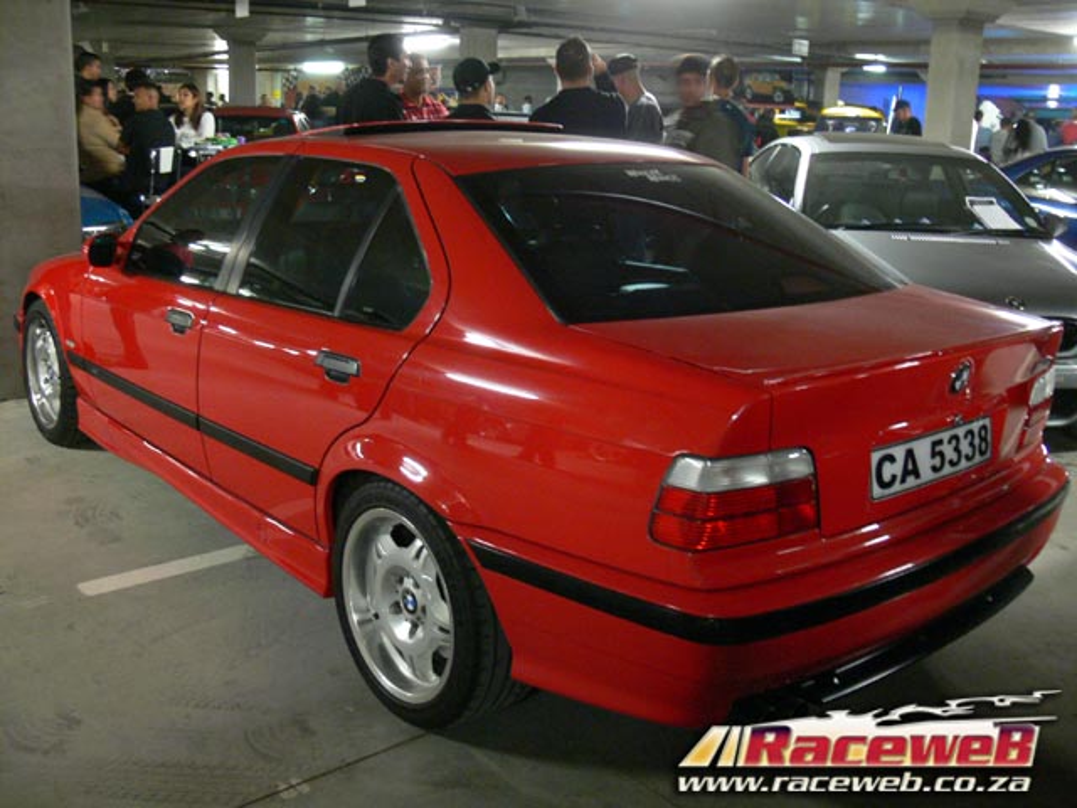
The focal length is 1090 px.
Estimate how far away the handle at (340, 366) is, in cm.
263.7
